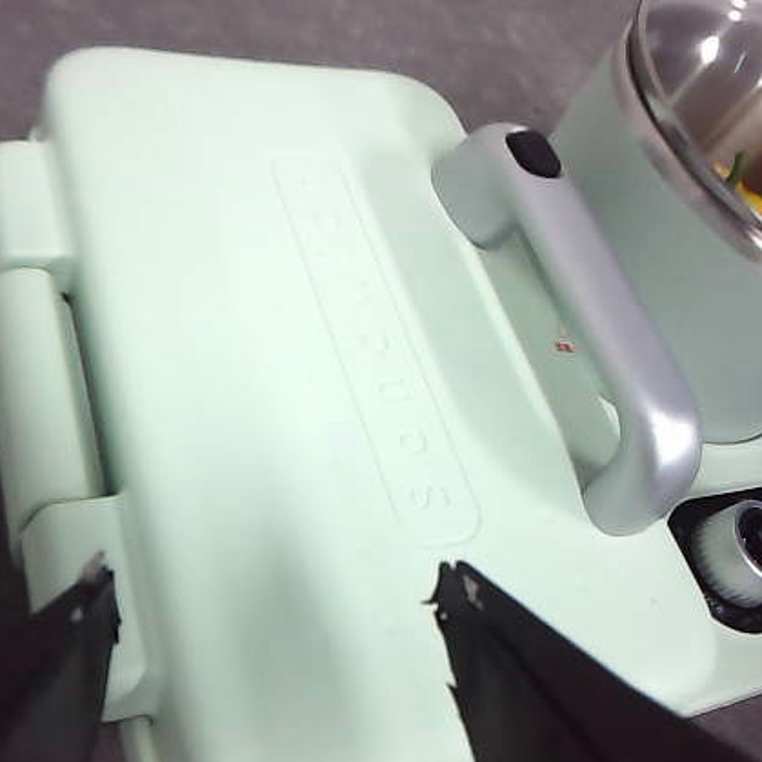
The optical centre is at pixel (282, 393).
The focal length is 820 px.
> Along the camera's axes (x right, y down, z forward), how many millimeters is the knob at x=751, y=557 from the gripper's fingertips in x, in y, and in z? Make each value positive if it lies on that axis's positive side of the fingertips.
(159, 26, 161)
